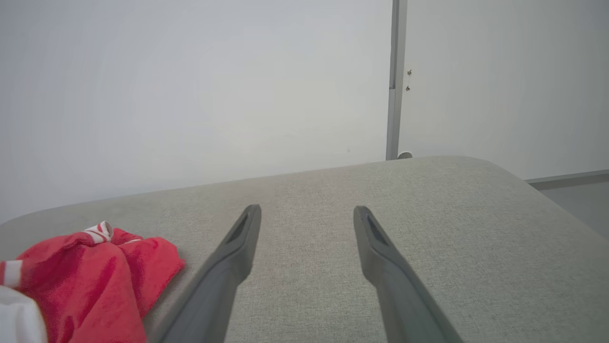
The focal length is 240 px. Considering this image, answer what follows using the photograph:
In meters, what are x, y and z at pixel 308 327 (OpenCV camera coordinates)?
(0.004, 0.135, 0.203)

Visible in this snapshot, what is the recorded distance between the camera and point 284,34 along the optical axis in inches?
19.47

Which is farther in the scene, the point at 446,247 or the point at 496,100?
the point at 496,100

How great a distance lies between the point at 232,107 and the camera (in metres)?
0.56

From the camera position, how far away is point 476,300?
0.673ft

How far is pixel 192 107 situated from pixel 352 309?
53.2 cm

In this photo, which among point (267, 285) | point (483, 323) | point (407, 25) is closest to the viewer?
point (483, 323)

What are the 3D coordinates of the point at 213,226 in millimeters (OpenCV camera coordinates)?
(-125, 78, 331)

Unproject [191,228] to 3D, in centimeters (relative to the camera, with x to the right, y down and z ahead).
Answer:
(-15.9, 8.2, 33.5)

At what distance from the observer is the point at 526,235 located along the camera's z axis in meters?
0.26

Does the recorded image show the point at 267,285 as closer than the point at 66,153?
Yes

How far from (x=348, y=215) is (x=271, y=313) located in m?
0.15

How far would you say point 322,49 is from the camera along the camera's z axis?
1.675 ft

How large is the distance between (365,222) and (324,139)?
52.0 cm

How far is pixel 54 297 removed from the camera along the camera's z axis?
0.19 meters

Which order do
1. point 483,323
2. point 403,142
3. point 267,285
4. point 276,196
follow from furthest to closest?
point 403,142, point 276,196, point 267,285, point 483,323

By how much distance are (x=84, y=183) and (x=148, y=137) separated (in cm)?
25.4

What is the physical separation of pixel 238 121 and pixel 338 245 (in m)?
0.41

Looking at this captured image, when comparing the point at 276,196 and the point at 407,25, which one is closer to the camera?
the point at 276,196

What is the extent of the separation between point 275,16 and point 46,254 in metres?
0.51

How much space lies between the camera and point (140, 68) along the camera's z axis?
1.675 feet

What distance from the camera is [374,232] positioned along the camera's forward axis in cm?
9.0

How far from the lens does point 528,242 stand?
25.2cm
